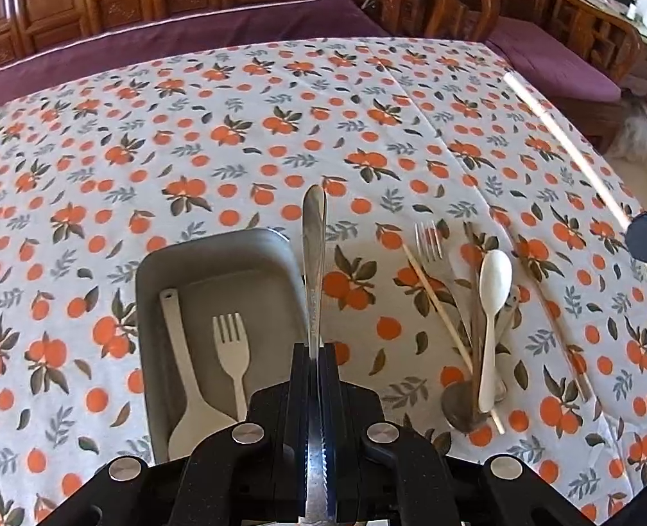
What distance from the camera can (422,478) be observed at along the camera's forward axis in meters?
0.066

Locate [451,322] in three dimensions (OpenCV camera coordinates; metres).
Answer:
(0.109, 0.051, 0.321)

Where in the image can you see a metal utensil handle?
[314,270]

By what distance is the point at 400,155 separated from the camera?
1.484ft

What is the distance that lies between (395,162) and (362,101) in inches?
5.34

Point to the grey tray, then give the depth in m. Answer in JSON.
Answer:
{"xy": [213, 251], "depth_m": 0.309}

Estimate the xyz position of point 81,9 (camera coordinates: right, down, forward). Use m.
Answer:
(-0.773, -0.814, 0.896)

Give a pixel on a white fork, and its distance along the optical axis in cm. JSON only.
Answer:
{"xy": [232, 354], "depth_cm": 28.8}

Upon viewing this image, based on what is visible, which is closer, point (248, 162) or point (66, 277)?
point (66, 277)

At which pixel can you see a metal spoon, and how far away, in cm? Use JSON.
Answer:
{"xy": [463, 405], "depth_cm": 28.5}

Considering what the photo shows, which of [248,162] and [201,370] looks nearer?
[201,370]

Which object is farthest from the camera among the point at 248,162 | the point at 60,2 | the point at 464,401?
the point at 60,2

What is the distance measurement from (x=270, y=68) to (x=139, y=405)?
51.7cm

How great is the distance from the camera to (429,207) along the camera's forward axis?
0.406 metres

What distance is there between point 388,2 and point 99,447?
1.171 meters

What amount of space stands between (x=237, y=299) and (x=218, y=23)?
38.08 inches

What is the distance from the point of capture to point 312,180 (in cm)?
41.8

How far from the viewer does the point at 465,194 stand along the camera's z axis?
42.2cm

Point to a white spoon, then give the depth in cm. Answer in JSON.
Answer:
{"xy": [187, 386], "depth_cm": 26.2}

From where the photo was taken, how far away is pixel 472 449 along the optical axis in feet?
0.865

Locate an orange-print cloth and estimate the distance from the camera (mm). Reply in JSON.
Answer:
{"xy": [219, 142], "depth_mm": 448}

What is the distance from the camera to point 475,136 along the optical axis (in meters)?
0.493

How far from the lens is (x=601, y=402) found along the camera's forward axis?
28.4cm
